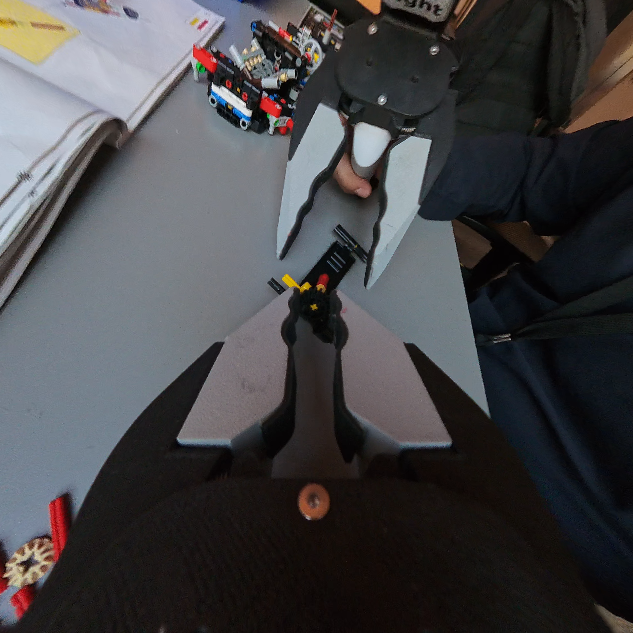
Measure how much further back the dark sleeve located at column 513, row 171 is relative to the spot at pixel column 47, row 445.
Answer: around 225 millimeters
Now determine: the grey table located at column 137, row 308 or the partly built model located at column 260, row 78, which is farther from the camera?
Answer: the partly built model
How far apart are the grey table located at column 137, row 308 and the dark sleeve located at column 513, row 171 in real space, point to point?
Answer: around 434 millimeters
Depth comparison between the black gear located at column 315, row 310 and the spot at pixel column 238, row 254: which is farther?
Answer: the spot at pixel column 238, row 254
how far between the black gear located at column 315, row 310 and the partly built model located at column 260, row 78
Answer: around 241 millimeters
I want the one farther from the camera, the spot at pixel column 175, row 107 or the spot at pixel column 468, row 448.
Answer: the spot at pixel column 175, row 107
